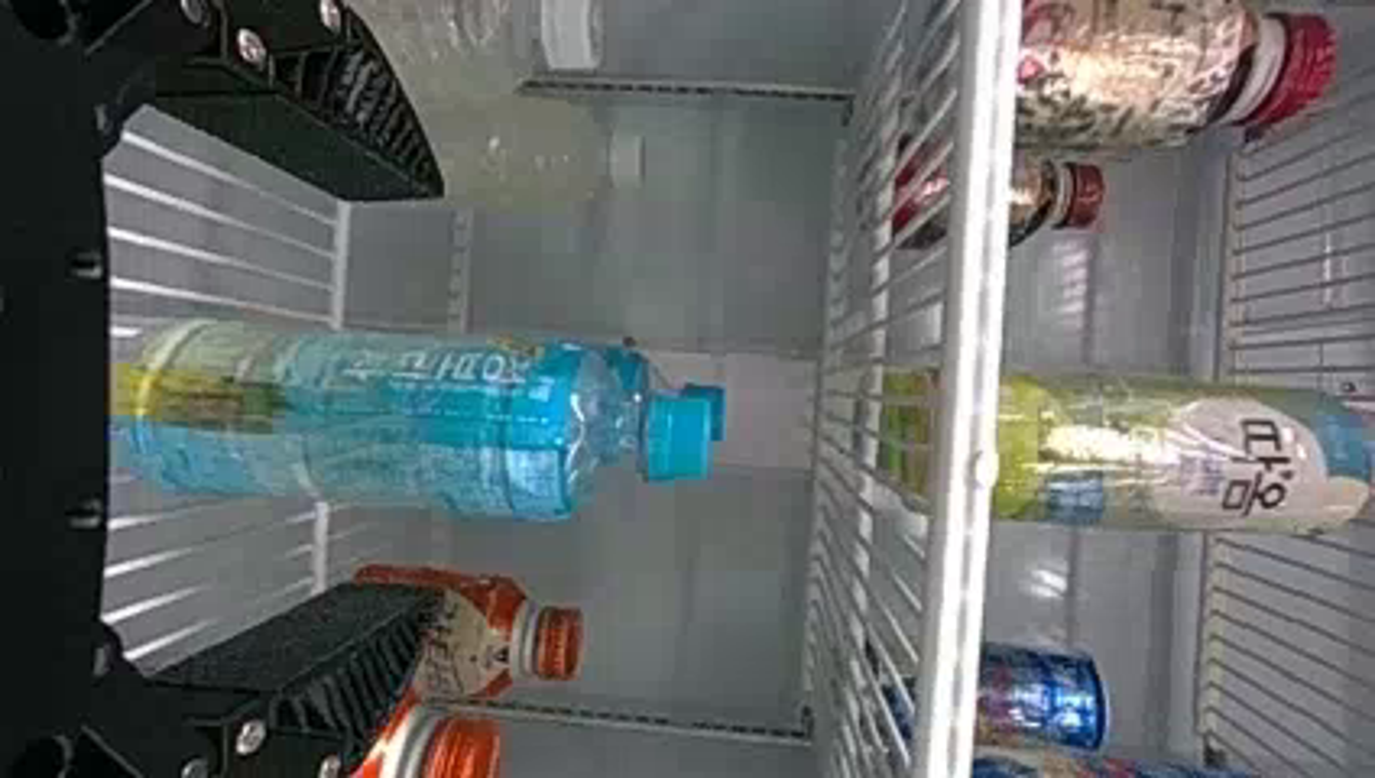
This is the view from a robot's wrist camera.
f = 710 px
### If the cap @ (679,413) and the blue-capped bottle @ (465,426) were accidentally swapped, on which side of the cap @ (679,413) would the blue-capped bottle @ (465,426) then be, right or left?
right

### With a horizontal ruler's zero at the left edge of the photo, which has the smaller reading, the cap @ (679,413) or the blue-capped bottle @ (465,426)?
the blue-capped bottle

